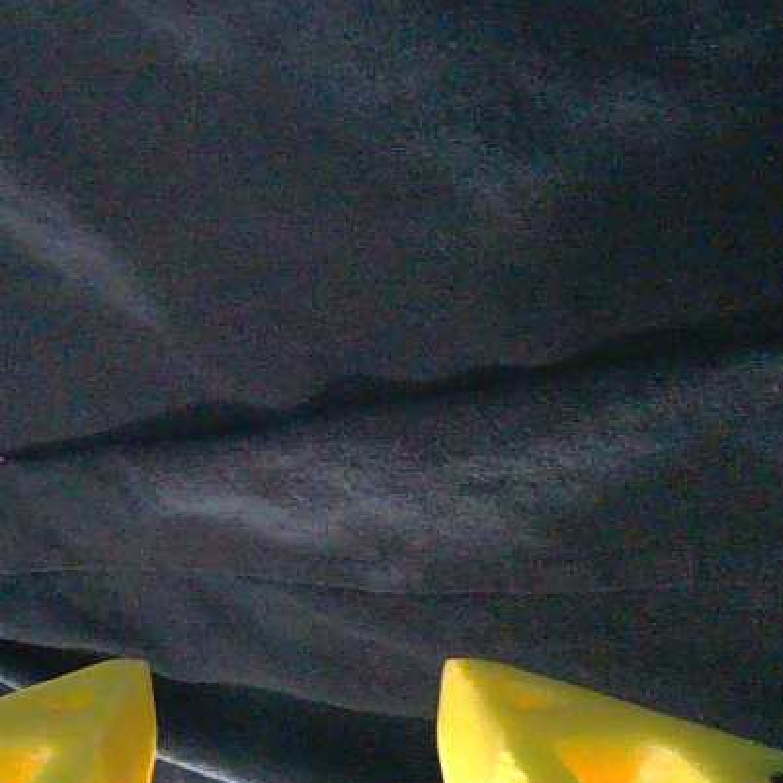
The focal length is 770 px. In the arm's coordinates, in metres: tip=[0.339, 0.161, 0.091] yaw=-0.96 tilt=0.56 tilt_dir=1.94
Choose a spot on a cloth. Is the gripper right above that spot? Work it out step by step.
Cloth: pixel (284, 229)
Where the gripper would land: (483, 482)
Error right in the image ≈ -0.044 m
Error up in the image ≈ 0.048 m
Image right, in the arm's axes = (cos(yaw), sin(yaw)) = (cos(-0.96), sin(-0.96)) = (0.574, -0.819)
Image up, in the arm's axes = (-sin(yaw), cos(yaw)) = (0.819, 0.574)
Move = error right * image right + error up * image up = -0.044 * (0.574, -0.819) + 0.048 * (0.819, 0.574) = (0.014, 0.064) m
Target = tip + move = (0.339, 0.161) + (0.014, 0.064) = (0.353, 0.225) m
Distance to move = sqrt(0.014^2 + 0.064^2) = 0.066 m
Lined up (within 0.02 m)? 0.066 >= 0.02, so no
